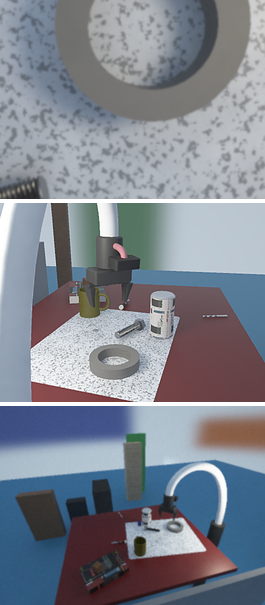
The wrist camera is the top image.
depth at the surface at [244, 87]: 23 centimetres
